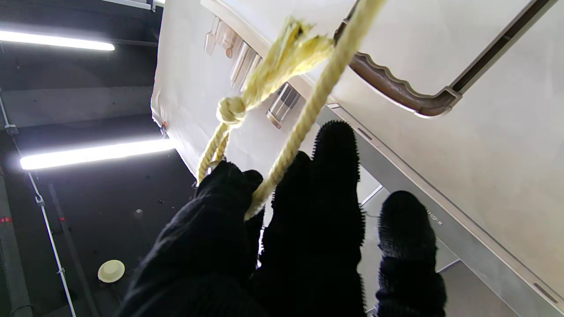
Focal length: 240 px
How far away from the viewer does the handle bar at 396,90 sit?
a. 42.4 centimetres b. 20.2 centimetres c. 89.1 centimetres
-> b
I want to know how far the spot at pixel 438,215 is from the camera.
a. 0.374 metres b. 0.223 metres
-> a
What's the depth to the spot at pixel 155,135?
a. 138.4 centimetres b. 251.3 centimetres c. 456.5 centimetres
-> b
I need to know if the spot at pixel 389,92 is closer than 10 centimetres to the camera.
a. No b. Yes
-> a
